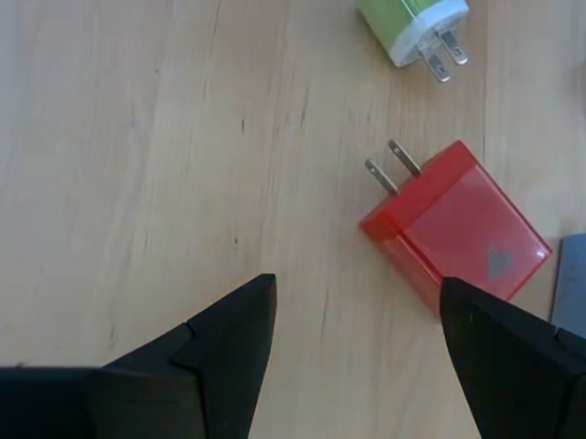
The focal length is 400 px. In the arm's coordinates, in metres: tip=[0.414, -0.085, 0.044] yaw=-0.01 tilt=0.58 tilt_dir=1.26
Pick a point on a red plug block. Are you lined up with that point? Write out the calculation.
Red plug block: at (455, 226)
Spot straight below the gripper: (323, 295)
Gap right in the picture ≈ 0.042 m
Gap up in the picture ≈ 0.024 m
Picture right, in the arm's axes = (cos(yaw), sin(yaw)) = (cos(-0.01), sin(-0.01)) = (1.000, -0.010)
Picture up, in the arm's axes = (-sin(yaw), cos(yaw)) = (0.010, 1.000)
Move = gap right × picture right + gap up × picture up = 0.042 × (1.000, -0.010) + 0.024 × (0.010, 1.000) = (0.042, 0.024) m
New position = tip + move = (0.414, -0.085) + (0.042, 0.024) = (0.456, -0.061) m
Length of the move = √(0.042² + 0.024²) = 0.048 m
Lined up (within 0.02 m)? 0.048 ≥ 0.02, so no
